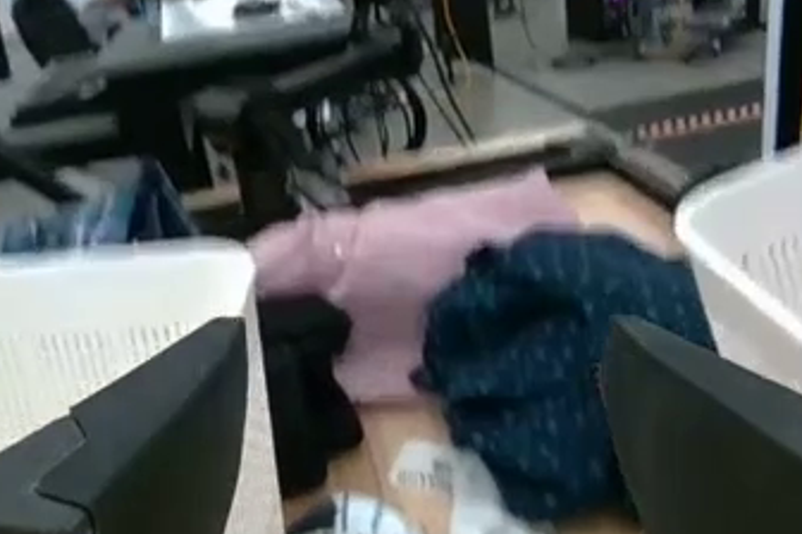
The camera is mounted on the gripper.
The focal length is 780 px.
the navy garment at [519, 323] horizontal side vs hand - Right
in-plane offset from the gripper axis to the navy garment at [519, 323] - 0.087 m to the right / 0.160 m down
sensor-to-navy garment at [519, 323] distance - 0.457 m
